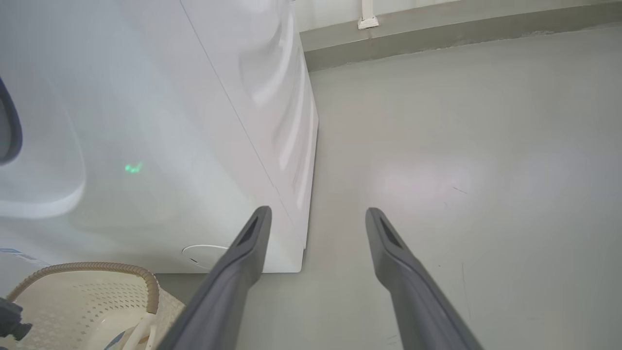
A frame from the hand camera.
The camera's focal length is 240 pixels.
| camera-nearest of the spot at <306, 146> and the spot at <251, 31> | The spot at <251, 31>. |
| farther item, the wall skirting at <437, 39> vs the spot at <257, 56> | The wall skirting at <437, 39>. |
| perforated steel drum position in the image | Perforated steel drum not found. |
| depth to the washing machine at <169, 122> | 16 centimeters. |
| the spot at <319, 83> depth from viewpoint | 80 centimeters. |
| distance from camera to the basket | 37 centimeters. |
